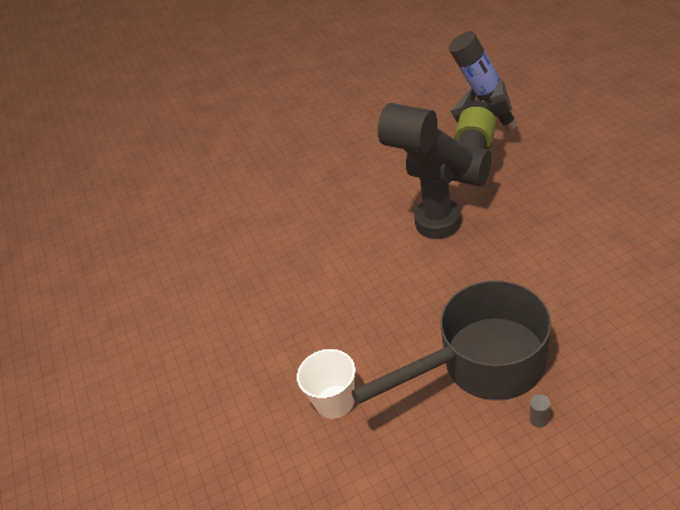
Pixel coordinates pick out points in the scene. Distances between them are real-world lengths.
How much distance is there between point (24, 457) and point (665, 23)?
175.7cm

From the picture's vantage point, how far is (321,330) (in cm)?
122.8

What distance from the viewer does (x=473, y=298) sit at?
3.727ft

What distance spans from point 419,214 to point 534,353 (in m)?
0.434

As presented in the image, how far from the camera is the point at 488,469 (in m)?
0.989

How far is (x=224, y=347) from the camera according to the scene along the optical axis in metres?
1.240

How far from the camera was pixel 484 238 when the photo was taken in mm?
1322

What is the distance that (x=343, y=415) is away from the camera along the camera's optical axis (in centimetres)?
109.6

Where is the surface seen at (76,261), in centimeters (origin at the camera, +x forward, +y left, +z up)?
(147.0, 53.2, -1.5)

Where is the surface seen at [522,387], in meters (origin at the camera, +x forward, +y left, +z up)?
(1.050, -0.282, -0.205)

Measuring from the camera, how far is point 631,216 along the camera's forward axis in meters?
1.296

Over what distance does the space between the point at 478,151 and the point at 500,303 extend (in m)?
0.298

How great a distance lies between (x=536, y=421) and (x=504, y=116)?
2.327ft

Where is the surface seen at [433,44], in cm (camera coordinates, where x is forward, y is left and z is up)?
(187.1, -25.3, 56.8)

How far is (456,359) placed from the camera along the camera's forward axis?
3.415ft

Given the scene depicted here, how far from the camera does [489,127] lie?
1.319 metres

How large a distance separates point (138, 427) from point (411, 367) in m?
0.464
